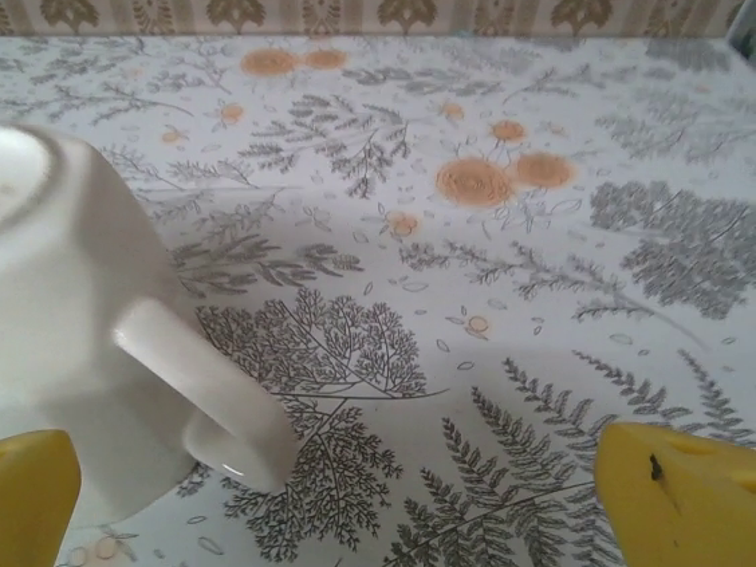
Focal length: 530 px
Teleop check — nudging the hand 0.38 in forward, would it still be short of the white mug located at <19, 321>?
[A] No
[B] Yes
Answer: B
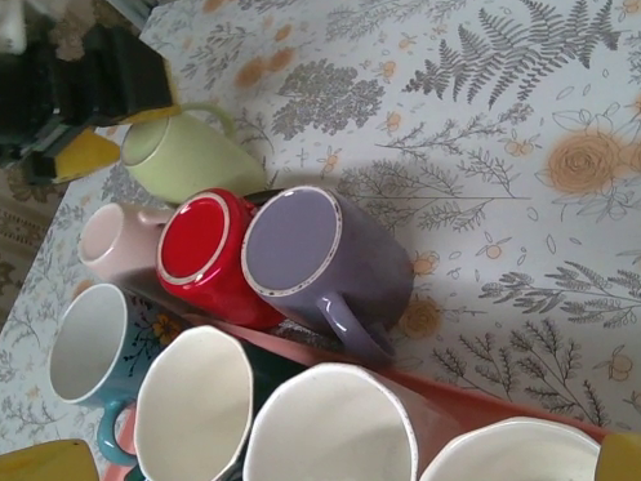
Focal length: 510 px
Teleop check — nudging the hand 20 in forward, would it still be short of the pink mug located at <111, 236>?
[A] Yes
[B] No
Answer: B
